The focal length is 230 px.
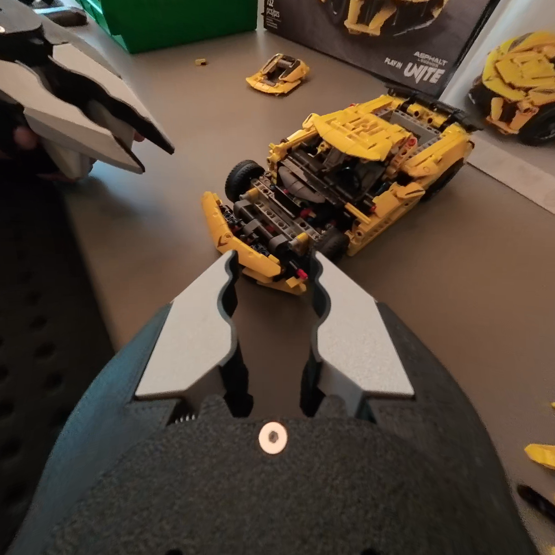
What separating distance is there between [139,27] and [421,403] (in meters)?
0.603

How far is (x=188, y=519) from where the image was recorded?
0.130 ft

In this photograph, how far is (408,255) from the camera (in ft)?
0.706

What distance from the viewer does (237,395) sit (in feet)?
0.501

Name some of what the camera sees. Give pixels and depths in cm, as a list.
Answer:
- detached yellow panel [277, 75]: 37.9 cm

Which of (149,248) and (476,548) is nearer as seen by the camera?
(476,548)

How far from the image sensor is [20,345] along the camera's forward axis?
14.4 cm

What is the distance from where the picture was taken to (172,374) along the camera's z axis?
0.218ft

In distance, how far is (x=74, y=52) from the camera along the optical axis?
0.172 m

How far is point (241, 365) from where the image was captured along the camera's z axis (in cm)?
15.9

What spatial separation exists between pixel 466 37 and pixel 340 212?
351 millimetres

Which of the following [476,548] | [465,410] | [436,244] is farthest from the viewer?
[436,244]

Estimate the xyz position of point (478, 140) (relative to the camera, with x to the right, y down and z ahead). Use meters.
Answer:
(0.237, -0.161, 0.274)

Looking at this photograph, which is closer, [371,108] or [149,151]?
[371,108]

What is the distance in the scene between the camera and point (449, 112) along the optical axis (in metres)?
0.233

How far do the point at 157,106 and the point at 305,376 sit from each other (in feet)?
1.291

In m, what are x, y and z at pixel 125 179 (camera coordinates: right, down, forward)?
(-0.164, -0.106, 0.250)

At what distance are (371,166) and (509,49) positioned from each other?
0.197 m
